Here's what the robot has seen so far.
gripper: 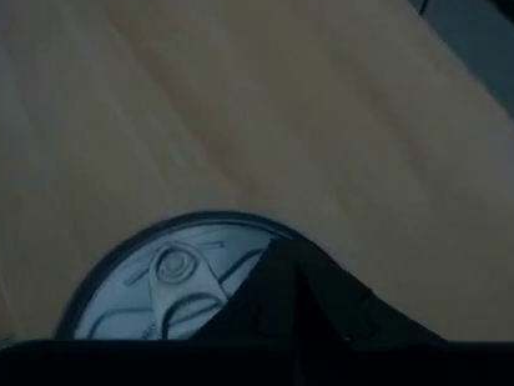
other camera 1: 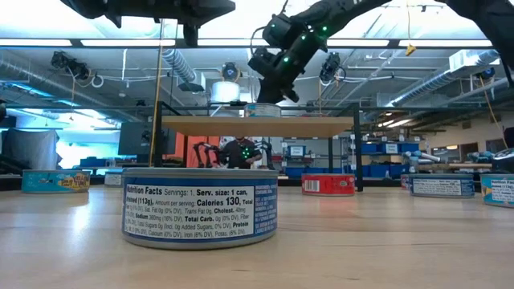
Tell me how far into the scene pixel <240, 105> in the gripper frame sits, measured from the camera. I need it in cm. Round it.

16 cm.

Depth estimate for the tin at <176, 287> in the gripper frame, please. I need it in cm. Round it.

12 cm.

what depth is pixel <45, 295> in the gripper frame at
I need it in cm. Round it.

14 cm.

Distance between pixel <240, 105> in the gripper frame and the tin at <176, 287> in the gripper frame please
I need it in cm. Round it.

8 cm.

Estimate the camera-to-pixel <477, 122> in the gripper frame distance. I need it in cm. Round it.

16 cm.

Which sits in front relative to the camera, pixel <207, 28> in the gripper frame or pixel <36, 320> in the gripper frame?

Pixel <36, 320> in the gripper frame.

